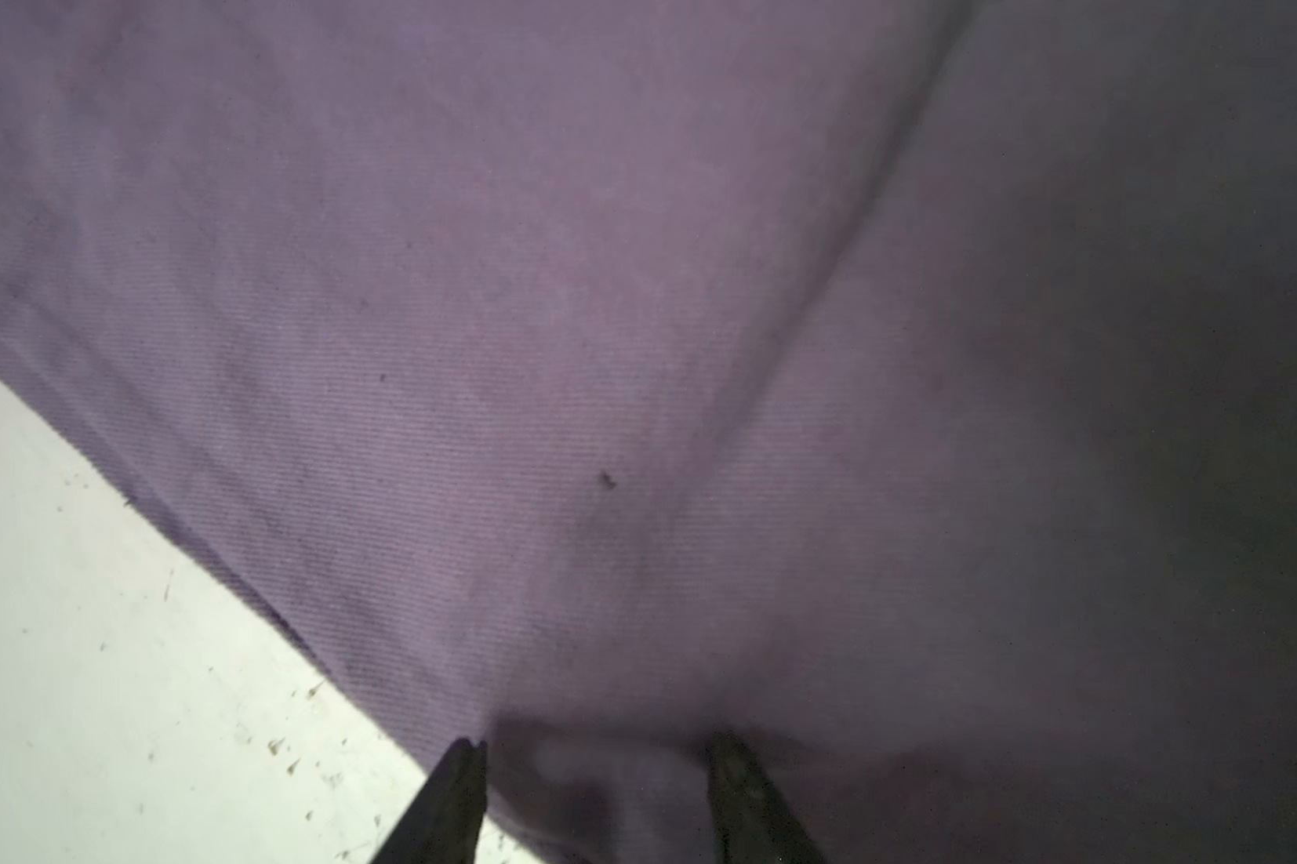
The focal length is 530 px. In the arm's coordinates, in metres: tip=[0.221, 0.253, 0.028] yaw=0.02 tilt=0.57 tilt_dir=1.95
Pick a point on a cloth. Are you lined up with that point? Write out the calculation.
Cloth: pixel (580, 285)
Spot straight below the gripper: (605, 747)
Error right in the picture ~ -0.005 m
Error up in the picture ~ 0.086 m
Picture right, in the arm's axes = (cos(yaw), sin(yaw)) = (cos(0.02), sin(0.02)) = (1.000, 0.020)
Picture up, in the arm's axes = (-sin(yaw), cos(yaw)) = (-0.020, 1.000)
Move = error right * picture right + error up * picture up = -0.005 * (1.000, 0.020) + 0.086 * (-0.020, 1.000) = (-0.007, 0.086) m
New position = tip + move = (0.221, 0.253) + (-0.007, 0.086) = (0.214, 0.339) m
Length of the move = sqrt((-0.007)**2 + 0.086**2) = 0.086 m
Lined up (within 0.02 m)? 0.086 >= 0.02, so no
